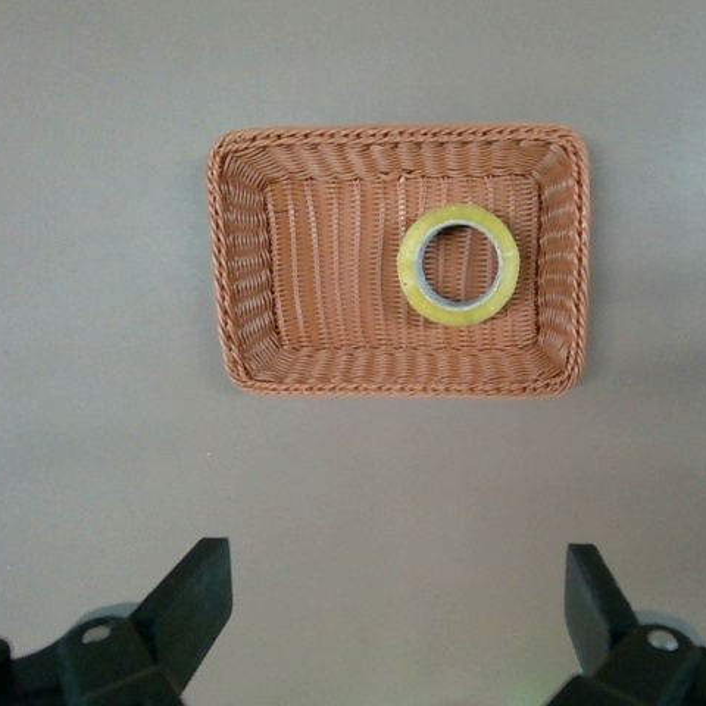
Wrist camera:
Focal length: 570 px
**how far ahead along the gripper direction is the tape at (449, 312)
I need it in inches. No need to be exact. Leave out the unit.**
15

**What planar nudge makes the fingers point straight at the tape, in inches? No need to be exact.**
right: 1, up: 3

